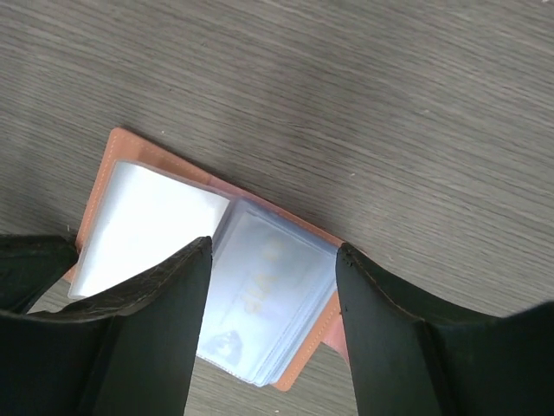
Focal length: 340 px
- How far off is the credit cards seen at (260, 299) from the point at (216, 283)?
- 2.6 cm
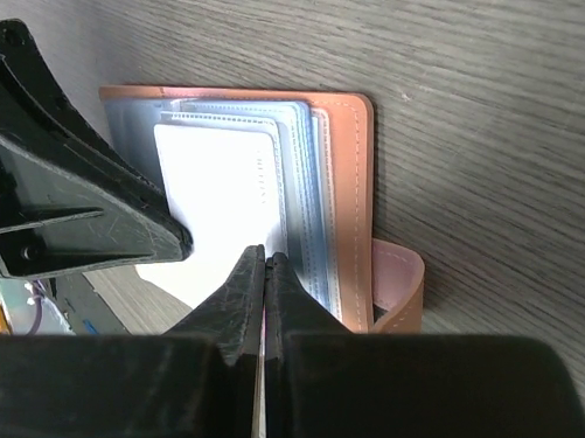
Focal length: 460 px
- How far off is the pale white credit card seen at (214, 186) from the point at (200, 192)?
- 0.9 cm
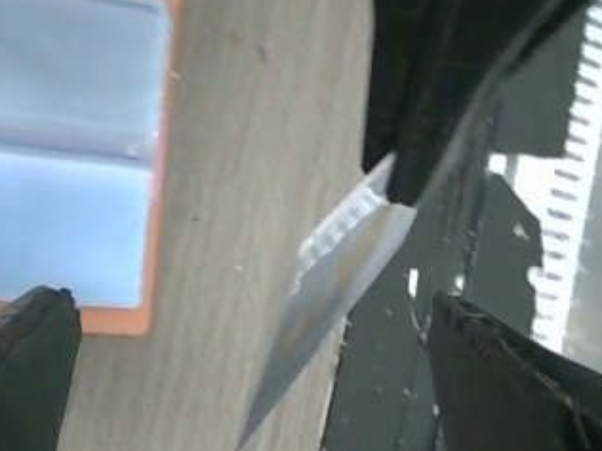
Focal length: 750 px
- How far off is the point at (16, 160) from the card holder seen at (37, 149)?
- 1.0 cm
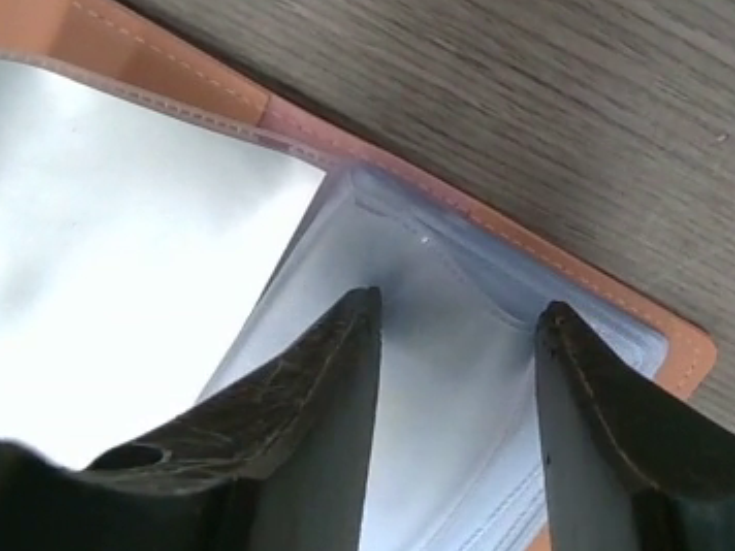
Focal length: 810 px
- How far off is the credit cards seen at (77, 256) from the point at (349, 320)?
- 5.2 cm
